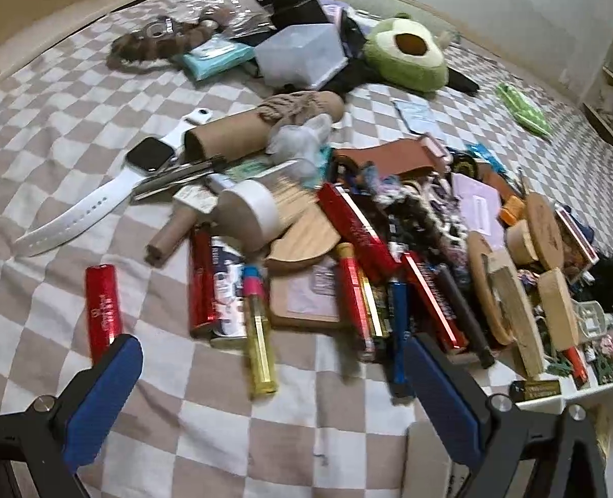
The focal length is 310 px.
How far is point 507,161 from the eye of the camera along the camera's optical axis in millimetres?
456

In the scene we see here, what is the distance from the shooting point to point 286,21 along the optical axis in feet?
1.28

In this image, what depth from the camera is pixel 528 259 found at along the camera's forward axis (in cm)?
26.0

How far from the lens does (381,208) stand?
0.22m

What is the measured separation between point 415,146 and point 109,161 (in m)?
0.31

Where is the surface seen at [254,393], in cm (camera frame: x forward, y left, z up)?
(16.7, 2.8, -8.4)

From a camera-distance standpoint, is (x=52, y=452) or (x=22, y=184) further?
(x=22, y=184)

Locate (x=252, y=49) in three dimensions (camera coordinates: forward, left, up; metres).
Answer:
(0.365, 0.066, 0.274)

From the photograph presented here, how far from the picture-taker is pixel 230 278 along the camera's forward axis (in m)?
0.20

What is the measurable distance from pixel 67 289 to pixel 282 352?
0.483 ft

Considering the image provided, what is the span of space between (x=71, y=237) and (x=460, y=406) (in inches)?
9.48

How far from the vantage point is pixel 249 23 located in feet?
1.22

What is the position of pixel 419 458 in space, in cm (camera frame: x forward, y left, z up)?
(14.9, -7.2, -12.5)

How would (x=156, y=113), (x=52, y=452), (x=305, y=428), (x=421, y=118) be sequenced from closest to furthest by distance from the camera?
(x=52, y=452) < (x=305, y=428) < (x=156, y=113) < (x=421, y=118)

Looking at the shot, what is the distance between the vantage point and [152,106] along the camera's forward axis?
0.30 m

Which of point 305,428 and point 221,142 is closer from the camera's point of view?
point 305,428

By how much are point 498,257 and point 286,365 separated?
178mm

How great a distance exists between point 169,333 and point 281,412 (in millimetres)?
82

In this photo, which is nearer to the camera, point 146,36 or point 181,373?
point 181,373

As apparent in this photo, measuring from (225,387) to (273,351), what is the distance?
1.51 inches

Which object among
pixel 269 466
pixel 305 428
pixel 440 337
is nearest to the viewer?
pixel 269 466

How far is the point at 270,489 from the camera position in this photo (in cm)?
13.2

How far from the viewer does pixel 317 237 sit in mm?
217
